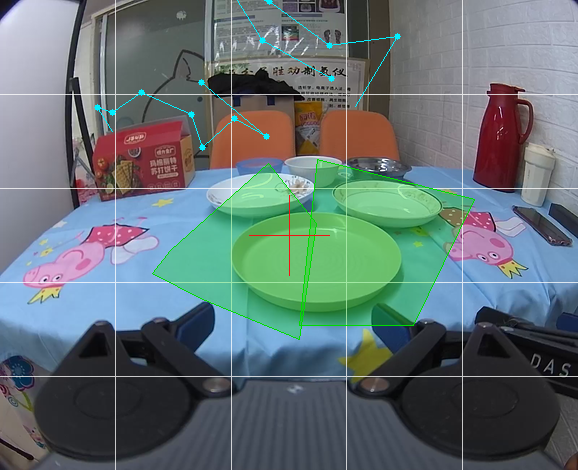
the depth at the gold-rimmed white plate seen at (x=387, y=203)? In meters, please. Approximately 0.440 metres
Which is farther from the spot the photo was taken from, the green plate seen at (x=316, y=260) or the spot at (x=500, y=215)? The spot at (x=500, y=215)
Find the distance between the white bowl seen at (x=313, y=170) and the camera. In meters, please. Approximately 0.483 metres
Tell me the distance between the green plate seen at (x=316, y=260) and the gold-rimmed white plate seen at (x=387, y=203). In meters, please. Approximately 0.216 metres
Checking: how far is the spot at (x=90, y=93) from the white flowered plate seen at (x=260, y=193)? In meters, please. Approximately 1.815 metres
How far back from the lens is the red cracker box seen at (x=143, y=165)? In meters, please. Approximately 0.494 metres
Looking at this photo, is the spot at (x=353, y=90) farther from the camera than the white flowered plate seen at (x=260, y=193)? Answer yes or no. Yes
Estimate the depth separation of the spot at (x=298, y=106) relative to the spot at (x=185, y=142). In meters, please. Approximately 0.820 metres
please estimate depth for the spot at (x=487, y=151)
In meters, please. Approximately 0.557 metres
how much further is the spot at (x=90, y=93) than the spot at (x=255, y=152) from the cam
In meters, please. Approximately 0.182 metres
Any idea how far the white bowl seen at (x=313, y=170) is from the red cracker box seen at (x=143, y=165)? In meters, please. Approximately 0.363 metres
